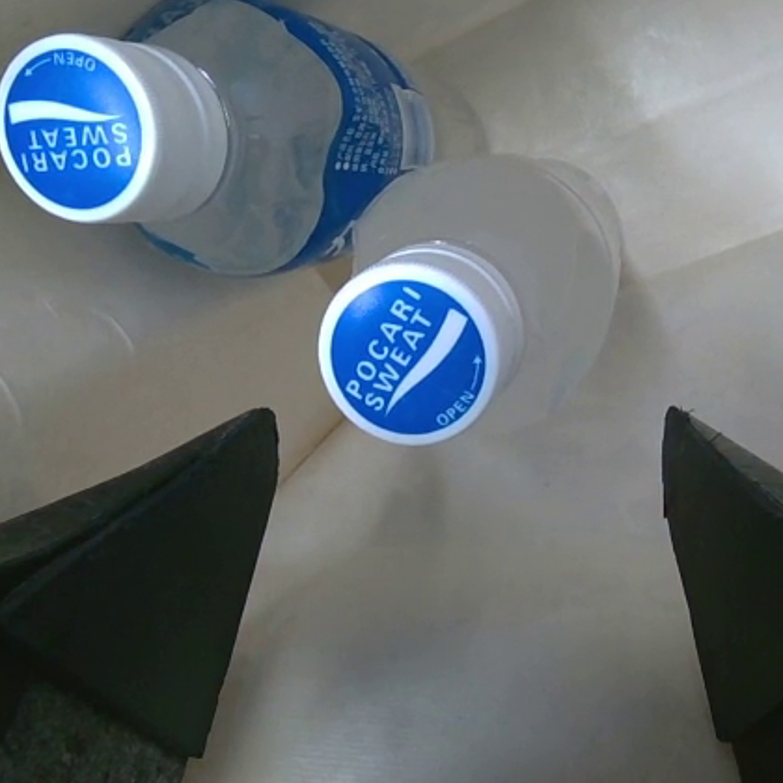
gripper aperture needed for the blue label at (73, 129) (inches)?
1.0 inches
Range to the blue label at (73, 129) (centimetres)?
11.7 centimetres
